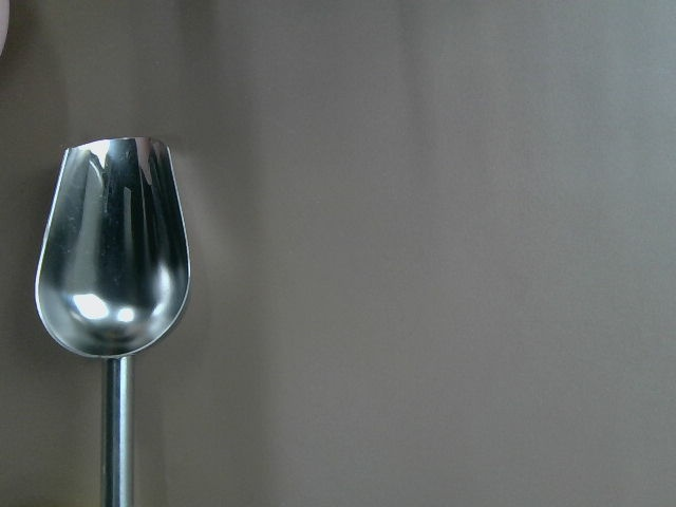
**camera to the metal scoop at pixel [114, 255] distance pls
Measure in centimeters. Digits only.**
31.9

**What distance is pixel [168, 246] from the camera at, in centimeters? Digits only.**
32.6

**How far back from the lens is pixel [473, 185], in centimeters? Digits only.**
34.1

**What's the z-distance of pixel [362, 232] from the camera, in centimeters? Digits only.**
34.4

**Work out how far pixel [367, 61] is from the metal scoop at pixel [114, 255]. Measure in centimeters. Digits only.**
21.5

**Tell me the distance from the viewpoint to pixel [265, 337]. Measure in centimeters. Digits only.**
34.7

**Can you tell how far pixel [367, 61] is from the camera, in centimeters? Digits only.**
34.0

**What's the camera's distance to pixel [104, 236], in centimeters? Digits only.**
32.0

